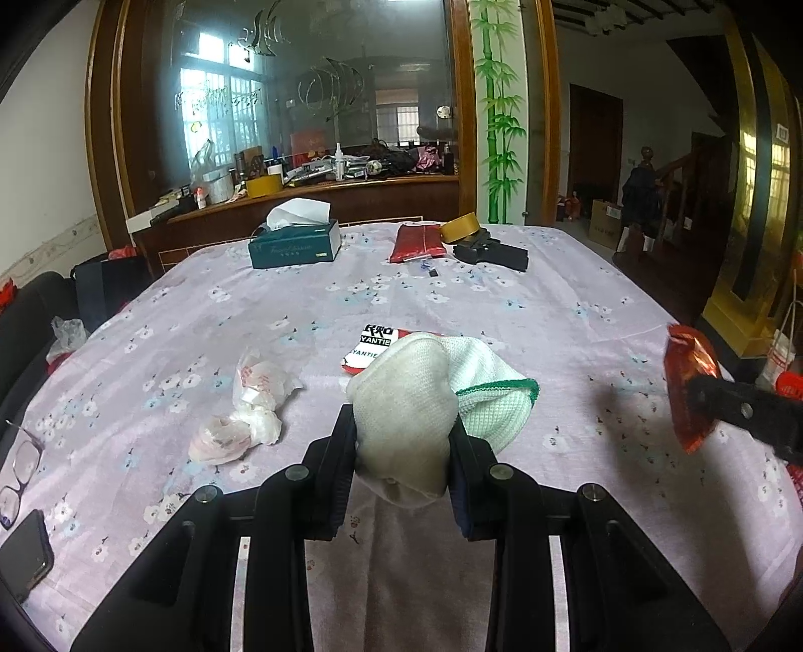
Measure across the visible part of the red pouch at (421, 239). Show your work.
Physical size ≈ 7.5 cm
Endpoints: (395, 244), (440, 237)
Apparent size = √((440 - 395)² + (244 - 237)²) = 46 px
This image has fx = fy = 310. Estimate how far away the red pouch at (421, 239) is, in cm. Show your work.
Distance from the camera = focal length × physical size / apparent size = 310 × 7.5 / 46 = 50.5 cm
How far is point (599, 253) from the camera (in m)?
2.609
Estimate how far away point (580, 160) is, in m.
3.393
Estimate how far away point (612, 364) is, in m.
0.241
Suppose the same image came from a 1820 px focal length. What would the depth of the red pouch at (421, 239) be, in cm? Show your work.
Distance from the camera = focal length × physical size / apparent size = 1820 × 7.5 / 46 = 296.7 cm
